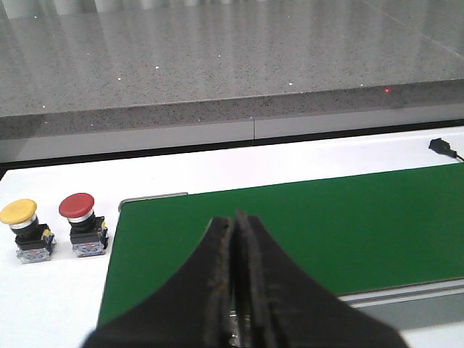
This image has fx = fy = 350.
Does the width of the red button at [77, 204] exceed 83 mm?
nope
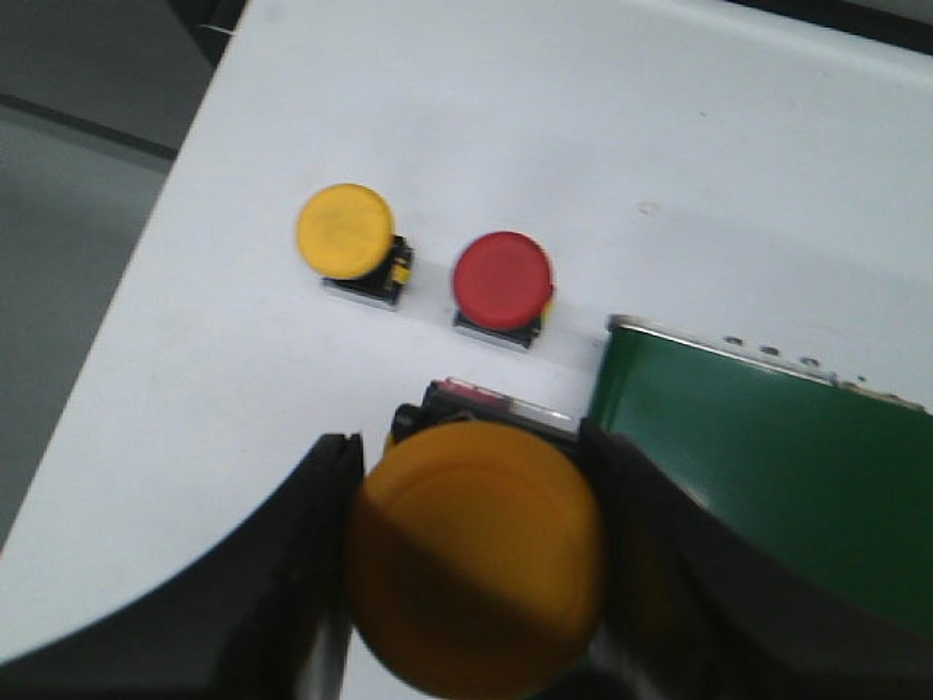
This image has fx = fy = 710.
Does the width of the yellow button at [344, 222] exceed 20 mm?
yep
